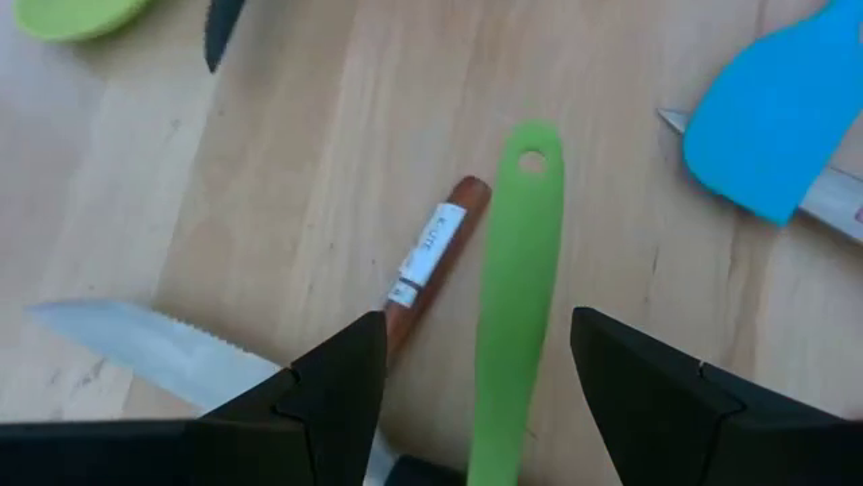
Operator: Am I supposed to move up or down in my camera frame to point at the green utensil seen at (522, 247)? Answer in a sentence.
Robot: Head up to aim at the green utensil seen at (522, 247).
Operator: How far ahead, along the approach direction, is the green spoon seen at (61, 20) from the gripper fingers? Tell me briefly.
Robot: 8.6 centimetres from the fingertips.
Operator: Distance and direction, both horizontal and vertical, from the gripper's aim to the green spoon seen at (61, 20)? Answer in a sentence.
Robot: Translate 15.2 centimetres to the left and 8.0 centimetres up.
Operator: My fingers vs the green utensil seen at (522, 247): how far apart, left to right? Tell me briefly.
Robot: 1.0 centimetres to the right.
